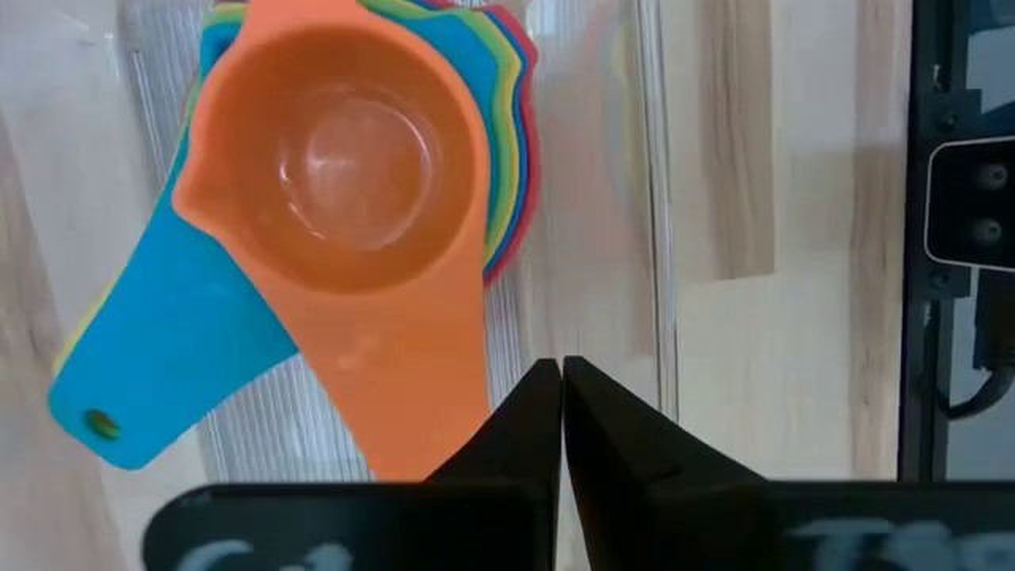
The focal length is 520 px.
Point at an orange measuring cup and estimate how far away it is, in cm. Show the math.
Position in the image: (333, 187)
Edges: (238, 38), (484, 364)
Size in the image = √((484 - 238)² + (364 - 38)²) = 408 px
Physical size ≈ 7.8 cm
Distance = focal length · physical size / size in the image = 520 · 7.8 / 408 = 9.9 cm
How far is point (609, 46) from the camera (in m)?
0.176
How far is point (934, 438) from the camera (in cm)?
21.2
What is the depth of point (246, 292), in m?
0.106
